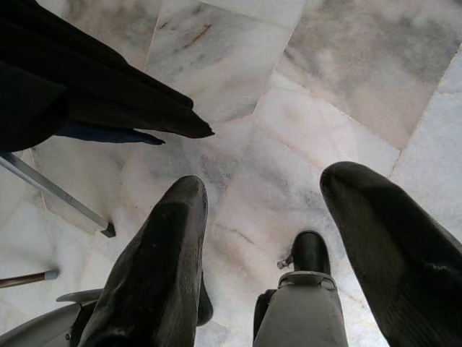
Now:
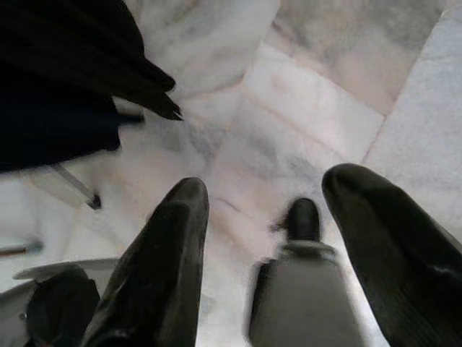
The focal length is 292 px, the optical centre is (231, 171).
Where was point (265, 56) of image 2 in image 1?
[277, 86]
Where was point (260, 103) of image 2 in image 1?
[273, 134]
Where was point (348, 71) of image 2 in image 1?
[362, 103]
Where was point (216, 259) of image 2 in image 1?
[230, 289]
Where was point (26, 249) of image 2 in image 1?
[45, 274]
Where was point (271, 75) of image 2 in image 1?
[284, 106]
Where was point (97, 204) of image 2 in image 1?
[111, 232]
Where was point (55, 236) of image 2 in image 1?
[71, 260]
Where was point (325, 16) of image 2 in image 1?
[338, 46]
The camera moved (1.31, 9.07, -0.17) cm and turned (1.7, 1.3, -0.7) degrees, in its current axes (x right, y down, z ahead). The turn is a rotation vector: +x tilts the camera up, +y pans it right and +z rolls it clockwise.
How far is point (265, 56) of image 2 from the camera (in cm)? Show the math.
Same point in image 1: (277, 86)
Lens distortion: small
Without the rotation = (277, 86) rotated by (-1.7, -1.3, 0.7) degrees = (271, 96)
Disparity in y = 96 - 56 = 40 px
Pixels from centre = 96 - 171 = -75 px
Depth = (focal length * move down - pixels from centre * move ahead) / disparity = (292 * 9.07 - (-75) * (-0.17)) / 40 = (2648.44 - 12.75) / 40 = 2635.69 / 40 = 65.9 cm
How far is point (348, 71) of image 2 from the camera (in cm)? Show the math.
Same point in image 1: (362, 103)
Lens distortion: small
Without the rotation = (362, 103) rotated by (-1.7, -1.3, 0.7) degrees = (354, 114)
Disparity in y = 114 - 71 = 43 px
Pixels from centre = 114 - 171 = -57 px
Depth = (focal length * move down - pixels from centre * move ahead) / disparity = (292 * 9.07 - (-57) * (-0.17)) / 43 = (2648.44 - 9.69) / 43 = 2638.75 / 43 = 61.4 cm
